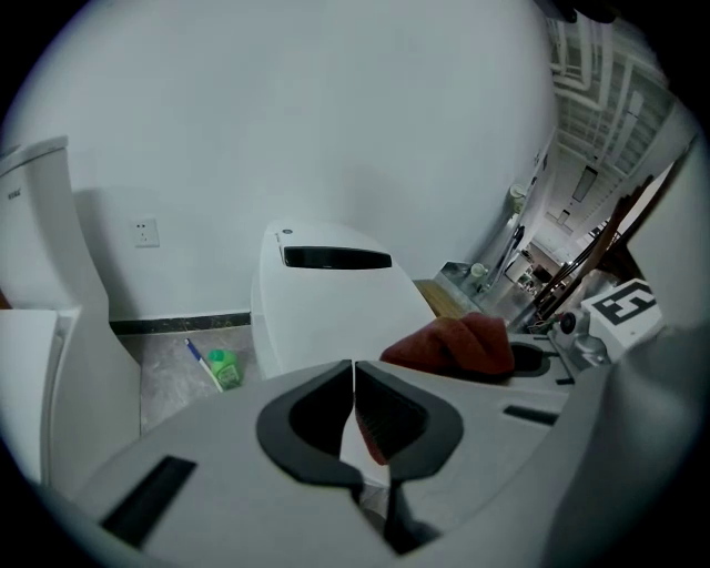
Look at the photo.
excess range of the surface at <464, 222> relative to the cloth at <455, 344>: 878 millimetres
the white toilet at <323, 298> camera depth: 289 millimetres
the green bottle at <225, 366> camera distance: 377 millimetres
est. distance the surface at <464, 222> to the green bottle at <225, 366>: 1415 millimetres
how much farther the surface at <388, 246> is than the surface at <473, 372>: 687 millimetres
